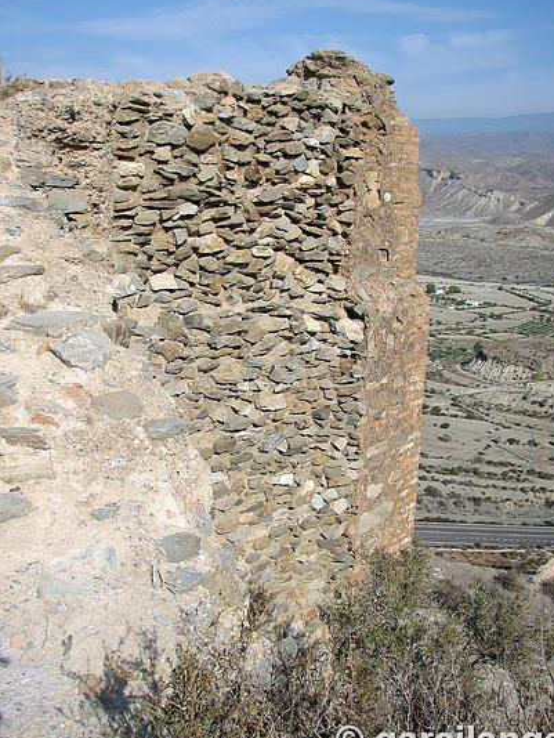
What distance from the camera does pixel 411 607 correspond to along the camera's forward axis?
5565 mm

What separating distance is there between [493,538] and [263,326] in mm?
22383

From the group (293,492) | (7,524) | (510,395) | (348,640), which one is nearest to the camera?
(7,524)

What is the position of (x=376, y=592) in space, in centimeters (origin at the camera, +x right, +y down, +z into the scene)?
(89, 201, 550)

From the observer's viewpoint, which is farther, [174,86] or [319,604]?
[319,604]

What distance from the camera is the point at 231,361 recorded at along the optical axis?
472 cm

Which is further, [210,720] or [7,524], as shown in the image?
[7,524]

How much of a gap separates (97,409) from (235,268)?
1.80 m

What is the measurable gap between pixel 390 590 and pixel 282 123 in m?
4.12

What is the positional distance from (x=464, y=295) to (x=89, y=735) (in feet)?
259

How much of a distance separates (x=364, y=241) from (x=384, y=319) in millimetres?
715

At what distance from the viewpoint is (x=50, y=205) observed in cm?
451

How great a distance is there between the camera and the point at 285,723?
2377 mm

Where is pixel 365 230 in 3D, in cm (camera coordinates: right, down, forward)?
(77, -122, 528)

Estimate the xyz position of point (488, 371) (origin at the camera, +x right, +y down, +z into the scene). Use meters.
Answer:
(16.20, 0.14, 46.66)

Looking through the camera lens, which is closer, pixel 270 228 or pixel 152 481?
pixel 152 481

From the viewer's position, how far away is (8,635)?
2.40m

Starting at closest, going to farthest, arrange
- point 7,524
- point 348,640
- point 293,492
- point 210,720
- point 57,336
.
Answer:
point 210,720 → point 7,524 → point 57,336 → point 348,640 → point 293,492

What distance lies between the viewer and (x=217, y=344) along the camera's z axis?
15.1ft

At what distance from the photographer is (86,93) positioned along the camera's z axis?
4.34 m

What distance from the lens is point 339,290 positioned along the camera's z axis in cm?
510

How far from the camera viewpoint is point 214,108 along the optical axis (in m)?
4.48

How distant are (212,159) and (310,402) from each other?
211 centimetres
